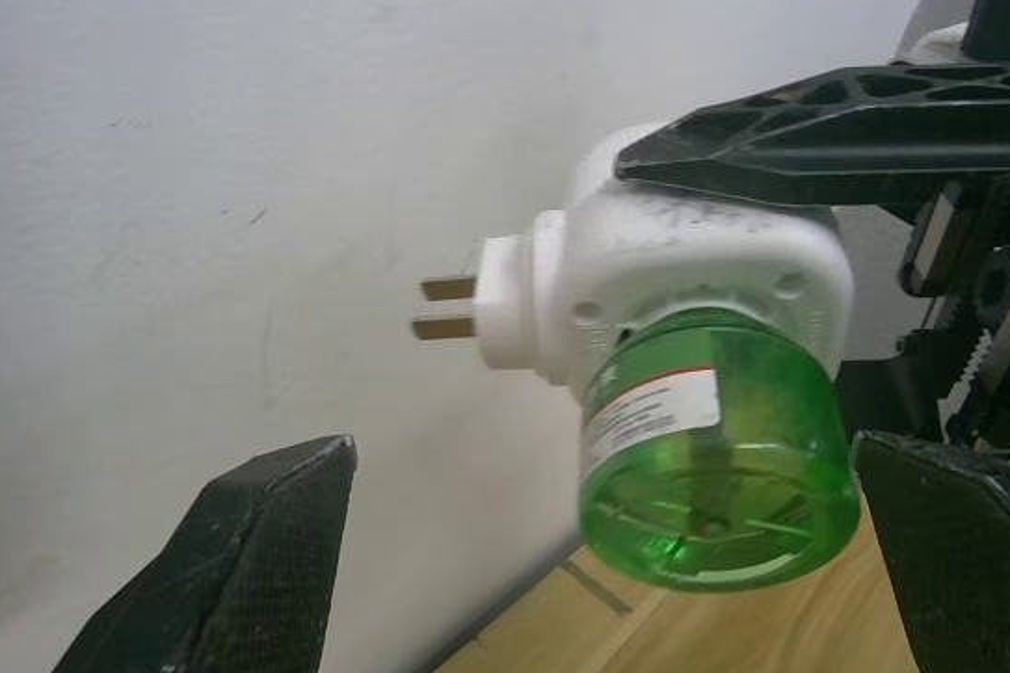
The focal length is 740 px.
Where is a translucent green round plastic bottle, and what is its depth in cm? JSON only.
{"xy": [718, 488], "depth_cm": 10.4}
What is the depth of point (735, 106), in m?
0.117
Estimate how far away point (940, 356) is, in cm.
16.1
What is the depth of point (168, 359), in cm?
16.3
